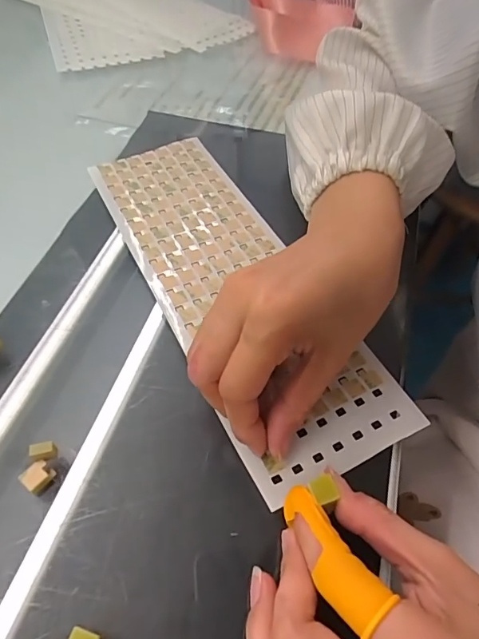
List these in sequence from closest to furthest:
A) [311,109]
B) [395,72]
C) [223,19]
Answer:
1. [311,109]
2. [395,72]
3. [223,19]

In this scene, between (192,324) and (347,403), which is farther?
(192,324)

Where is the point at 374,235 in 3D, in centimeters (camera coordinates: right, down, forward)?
(6.5, -4.1, 21.9)

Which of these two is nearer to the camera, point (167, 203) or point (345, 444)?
point (345, 444)

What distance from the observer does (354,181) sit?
0.25m

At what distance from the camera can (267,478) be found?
216 mm

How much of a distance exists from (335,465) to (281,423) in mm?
37

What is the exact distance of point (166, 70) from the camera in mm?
452

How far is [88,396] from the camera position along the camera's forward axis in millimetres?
1034

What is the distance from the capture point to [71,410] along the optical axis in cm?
101.5

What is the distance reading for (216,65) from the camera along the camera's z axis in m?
0.46

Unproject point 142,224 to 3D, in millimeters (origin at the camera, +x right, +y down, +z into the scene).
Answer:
(-68, -67, 320)

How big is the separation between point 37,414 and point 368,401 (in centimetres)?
90.4

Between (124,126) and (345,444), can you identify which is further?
(124,126)

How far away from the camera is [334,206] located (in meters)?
0.25

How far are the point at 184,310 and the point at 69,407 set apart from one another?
0.84 metres

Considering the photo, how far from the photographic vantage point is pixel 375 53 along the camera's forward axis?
320 millimetres

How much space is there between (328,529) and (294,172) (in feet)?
0.72

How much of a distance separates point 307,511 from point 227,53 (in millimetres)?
464

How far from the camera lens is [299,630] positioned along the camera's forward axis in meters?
0.15

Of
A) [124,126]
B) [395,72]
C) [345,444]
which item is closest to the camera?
[345,444]

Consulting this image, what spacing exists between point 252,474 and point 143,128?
0.32 metres

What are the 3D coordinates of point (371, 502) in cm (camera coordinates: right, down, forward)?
(5.6, 7.7, 19.1)
